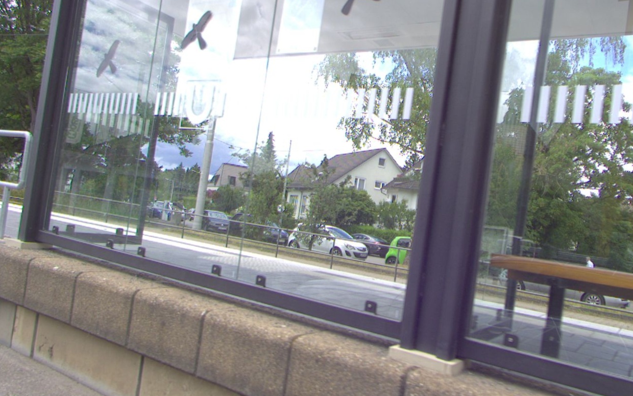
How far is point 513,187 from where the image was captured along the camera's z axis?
2.36 m

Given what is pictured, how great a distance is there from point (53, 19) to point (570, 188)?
27861 mm

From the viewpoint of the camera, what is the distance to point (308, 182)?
18996 millimetres

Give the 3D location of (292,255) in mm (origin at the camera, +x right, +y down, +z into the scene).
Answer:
(-804, 1980, 18047)

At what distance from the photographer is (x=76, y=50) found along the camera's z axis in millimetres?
4376

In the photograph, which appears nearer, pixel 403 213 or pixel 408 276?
pixel 408 276

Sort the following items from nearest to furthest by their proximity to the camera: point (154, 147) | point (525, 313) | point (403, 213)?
point (525, 313) → point (154, 147) → point (403, 213)

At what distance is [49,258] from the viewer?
13.2 ft

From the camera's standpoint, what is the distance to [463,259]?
209cm

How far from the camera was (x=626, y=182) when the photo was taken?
1842mm

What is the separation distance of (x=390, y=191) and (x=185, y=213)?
35387mm

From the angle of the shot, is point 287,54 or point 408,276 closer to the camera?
point 287,54

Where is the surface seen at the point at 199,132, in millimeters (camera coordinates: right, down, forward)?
(-756, -410, 3411)

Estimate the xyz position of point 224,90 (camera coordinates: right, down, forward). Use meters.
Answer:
(-0.56, -0.64, 3.21)

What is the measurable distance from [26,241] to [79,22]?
1.78 meters

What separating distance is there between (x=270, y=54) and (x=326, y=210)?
661 inches

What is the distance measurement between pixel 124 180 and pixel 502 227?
1155 inches

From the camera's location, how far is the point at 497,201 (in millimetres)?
2113

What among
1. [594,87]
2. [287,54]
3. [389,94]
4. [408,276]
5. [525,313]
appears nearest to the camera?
[594,87]

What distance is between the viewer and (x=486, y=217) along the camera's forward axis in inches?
83.8

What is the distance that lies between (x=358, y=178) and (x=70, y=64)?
178 feet

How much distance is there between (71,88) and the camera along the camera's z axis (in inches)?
170
